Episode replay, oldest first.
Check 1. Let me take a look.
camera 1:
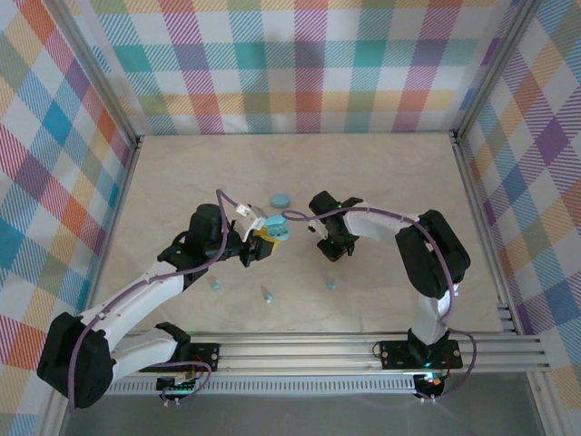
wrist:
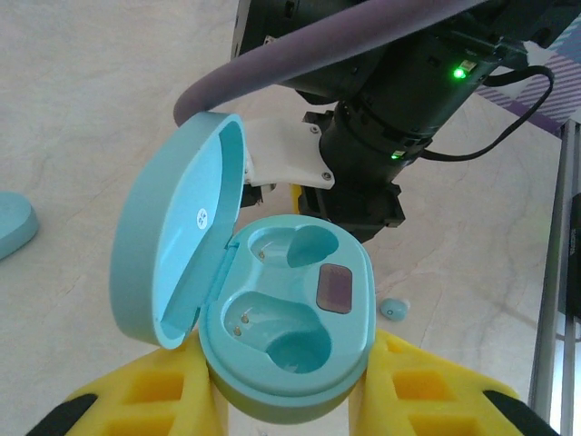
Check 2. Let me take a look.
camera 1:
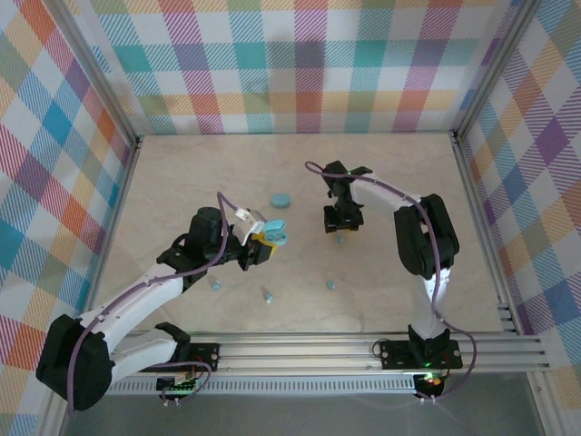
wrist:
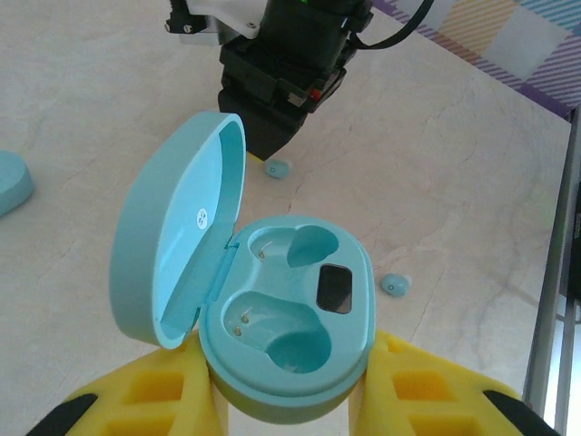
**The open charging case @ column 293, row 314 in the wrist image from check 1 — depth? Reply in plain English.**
The camera sees the open charging case @ column 293, row 314 in the wrist image from check 1 at a depth of 8.3 cm.

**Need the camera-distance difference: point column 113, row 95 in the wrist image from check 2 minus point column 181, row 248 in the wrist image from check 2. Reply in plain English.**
The additional distance from the camera to point column 113, row 95 in the wrist image from check 2, beyond point column 181, row 248 in the wrist image from check 2, is 25.1 cm.

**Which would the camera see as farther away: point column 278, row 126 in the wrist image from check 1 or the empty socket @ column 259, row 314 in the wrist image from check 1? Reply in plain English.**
From the camera's viewpoint, the farther of point column 278, row 126 in the wrist image from check 1 and the empty socket @ column 259, row 314 in the wrist image from check 1 is point column 278, row 126 in the wrist image from check 1.

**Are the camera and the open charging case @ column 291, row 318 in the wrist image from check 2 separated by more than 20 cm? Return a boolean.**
false

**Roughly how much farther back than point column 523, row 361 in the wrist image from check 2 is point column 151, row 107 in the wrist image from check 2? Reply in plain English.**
Point column 151, row 107 in the wrist image from check 2 sits deeper in the scene than point column 523, row 361 in the wrist image from check 2, by 5.3 cm.

